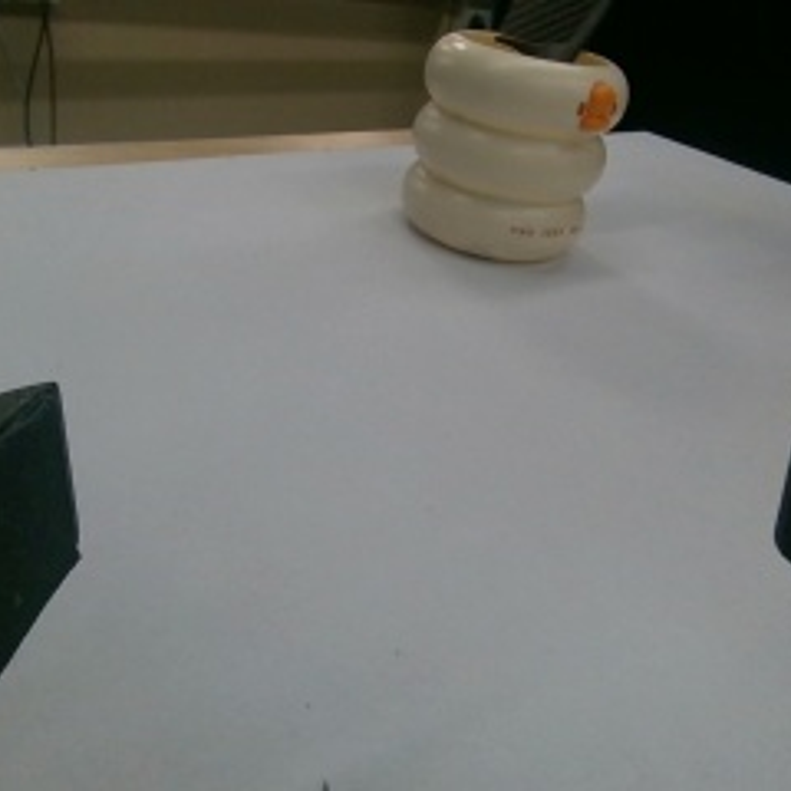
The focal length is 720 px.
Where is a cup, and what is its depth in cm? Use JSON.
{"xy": [509, 143], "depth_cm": 34.2}
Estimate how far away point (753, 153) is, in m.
0.74
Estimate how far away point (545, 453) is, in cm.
24.3
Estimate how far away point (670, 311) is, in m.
0.36
